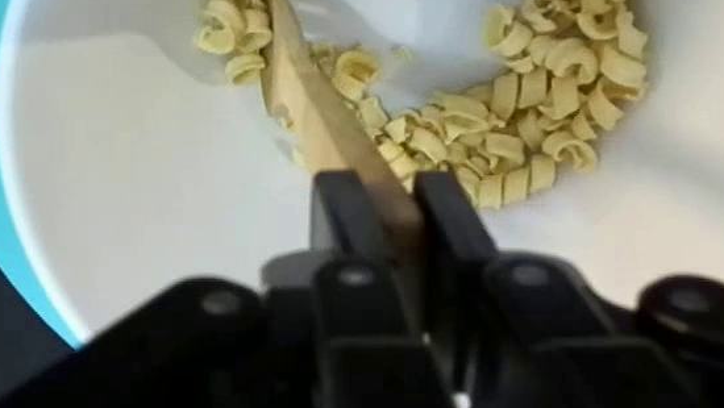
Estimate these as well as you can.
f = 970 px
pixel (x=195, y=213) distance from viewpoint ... 404 mm.
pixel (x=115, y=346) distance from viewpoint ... 111 mm.
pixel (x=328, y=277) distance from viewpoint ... 127 mm.
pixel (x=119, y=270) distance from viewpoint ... 359 mm.
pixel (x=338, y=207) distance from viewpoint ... 154 mm.
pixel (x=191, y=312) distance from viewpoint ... 119 mm.
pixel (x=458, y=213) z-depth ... 154 mm.
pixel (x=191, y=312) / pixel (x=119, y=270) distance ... 251 mm.
